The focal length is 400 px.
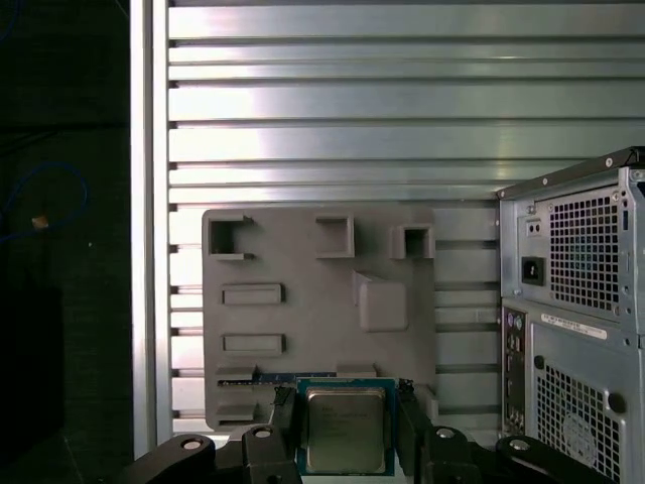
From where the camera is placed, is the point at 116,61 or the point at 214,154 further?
the point at 116,61

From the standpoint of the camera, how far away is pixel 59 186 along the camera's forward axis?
1.23 meters

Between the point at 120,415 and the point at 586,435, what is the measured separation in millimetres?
1302

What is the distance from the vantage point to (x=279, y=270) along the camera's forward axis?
37.6 cm

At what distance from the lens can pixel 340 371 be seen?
1.208 ft

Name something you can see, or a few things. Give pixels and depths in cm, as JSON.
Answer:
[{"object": "grey fixture", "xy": [302, 304], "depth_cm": 37.5}, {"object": "case", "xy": [575, 333], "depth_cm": 26.1}, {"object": "bench", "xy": [302, 101], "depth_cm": 38.5}, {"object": "cpu", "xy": [348, 429], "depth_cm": 14.3}]

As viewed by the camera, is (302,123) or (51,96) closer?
(302,123)

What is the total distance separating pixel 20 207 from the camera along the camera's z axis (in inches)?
48.07

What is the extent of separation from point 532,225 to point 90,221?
4.142 ft

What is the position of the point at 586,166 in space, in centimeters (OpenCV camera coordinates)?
(16.7, -5.1, 25.0)

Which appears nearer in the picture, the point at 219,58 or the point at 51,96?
the point at 219,58

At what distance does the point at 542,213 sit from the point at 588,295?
0.278ft

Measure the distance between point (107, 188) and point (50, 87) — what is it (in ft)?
1.18

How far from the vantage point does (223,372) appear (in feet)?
1.18

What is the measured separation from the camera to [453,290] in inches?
15.11

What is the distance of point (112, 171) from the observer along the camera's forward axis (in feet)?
4.02

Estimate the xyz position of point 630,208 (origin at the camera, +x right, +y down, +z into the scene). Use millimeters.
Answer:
(168, -21, 215)

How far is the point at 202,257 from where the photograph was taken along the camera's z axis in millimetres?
376
